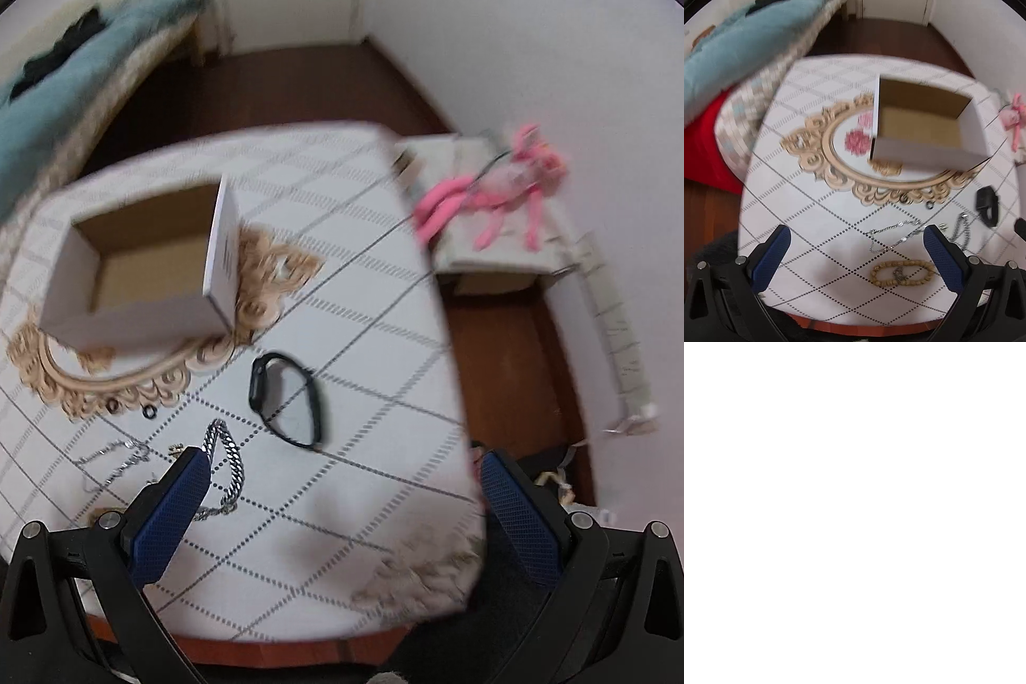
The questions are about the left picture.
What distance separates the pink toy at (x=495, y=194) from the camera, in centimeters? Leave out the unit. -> 64.0
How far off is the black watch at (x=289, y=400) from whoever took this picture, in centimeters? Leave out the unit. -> 24.7
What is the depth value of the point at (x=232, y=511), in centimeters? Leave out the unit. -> 21.4
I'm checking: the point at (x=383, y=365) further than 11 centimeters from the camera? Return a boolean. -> true
